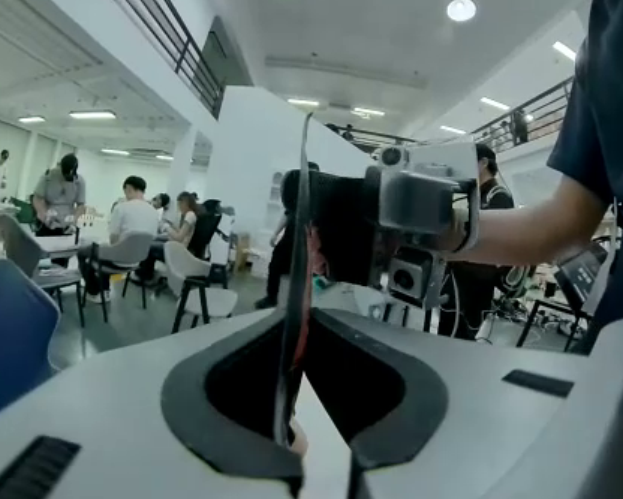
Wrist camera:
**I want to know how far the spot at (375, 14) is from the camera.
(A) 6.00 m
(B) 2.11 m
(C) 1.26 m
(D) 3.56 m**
D

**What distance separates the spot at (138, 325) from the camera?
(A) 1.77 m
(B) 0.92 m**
A

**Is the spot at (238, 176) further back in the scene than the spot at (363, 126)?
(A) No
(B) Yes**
A

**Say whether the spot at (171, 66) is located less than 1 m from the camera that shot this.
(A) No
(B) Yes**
A

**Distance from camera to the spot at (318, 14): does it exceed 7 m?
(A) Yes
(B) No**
B

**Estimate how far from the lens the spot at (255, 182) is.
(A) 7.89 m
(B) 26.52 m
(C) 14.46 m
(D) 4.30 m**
D

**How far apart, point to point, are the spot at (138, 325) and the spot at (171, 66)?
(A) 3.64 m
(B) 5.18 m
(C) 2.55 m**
A

